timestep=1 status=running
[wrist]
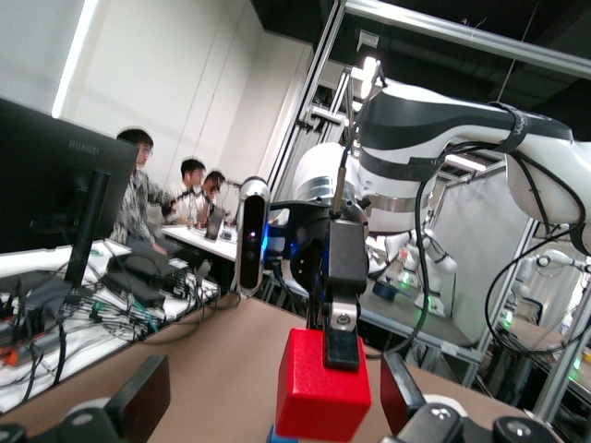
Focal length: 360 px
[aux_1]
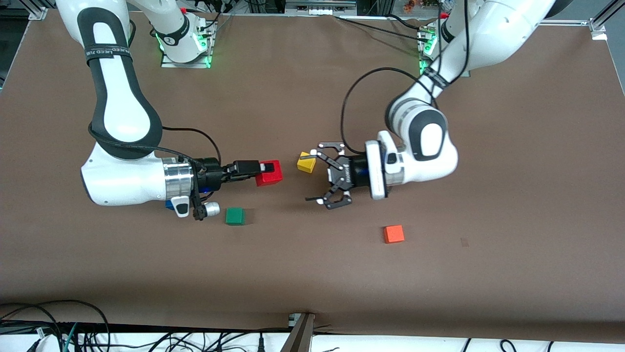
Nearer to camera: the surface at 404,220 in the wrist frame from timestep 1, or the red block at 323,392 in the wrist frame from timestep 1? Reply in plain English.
Looks like the red block at 323,392 in the wrist frame from timestep 1.
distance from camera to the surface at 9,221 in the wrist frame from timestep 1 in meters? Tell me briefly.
0.762 meters or so.
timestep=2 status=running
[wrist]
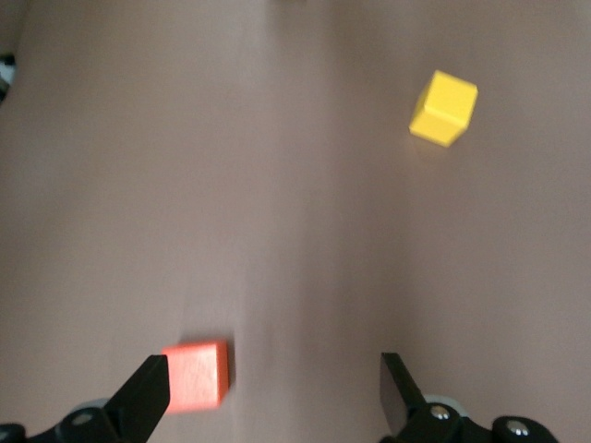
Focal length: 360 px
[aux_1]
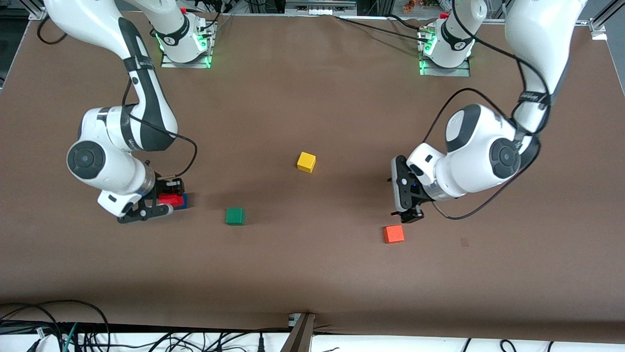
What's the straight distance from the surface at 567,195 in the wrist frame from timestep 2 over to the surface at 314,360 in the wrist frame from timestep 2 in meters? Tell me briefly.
Around 0.345 meters.
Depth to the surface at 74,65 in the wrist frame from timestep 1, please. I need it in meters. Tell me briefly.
Estimated at 2.613 meters.
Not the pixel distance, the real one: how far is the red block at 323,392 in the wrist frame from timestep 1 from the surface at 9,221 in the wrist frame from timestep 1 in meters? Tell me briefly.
Best guess: 0.825 meters.
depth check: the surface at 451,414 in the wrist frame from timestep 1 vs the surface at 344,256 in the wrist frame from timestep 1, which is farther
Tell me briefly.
the surface at 344,256 in the wrist frame from timestep 1
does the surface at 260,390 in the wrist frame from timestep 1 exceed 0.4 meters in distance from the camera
Yep.
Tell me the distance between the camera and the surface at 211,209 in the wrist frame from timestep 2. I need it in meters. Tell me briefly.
Depth: 0.385 meters.
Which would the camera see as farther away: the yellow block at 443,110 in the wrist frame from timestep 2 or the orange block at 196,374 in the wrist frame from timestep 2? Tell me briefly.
Farther: the yellow block
